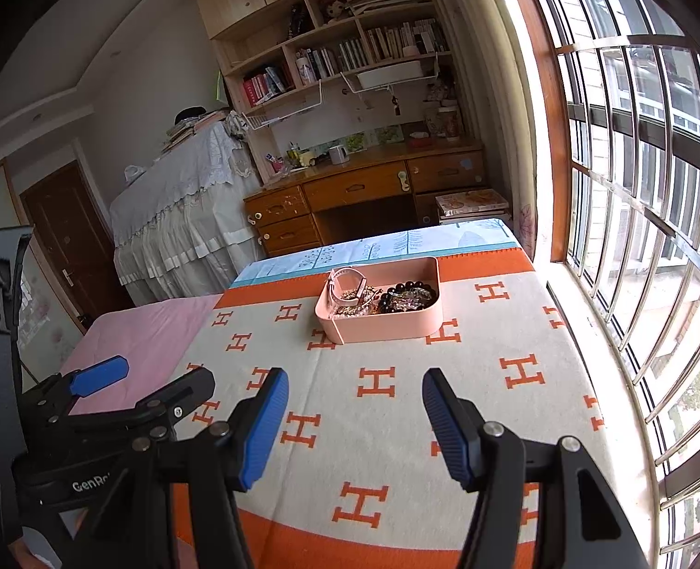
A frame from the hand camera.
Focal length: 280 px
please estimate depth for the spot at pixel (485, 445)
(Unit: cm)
6.8 centimetres.
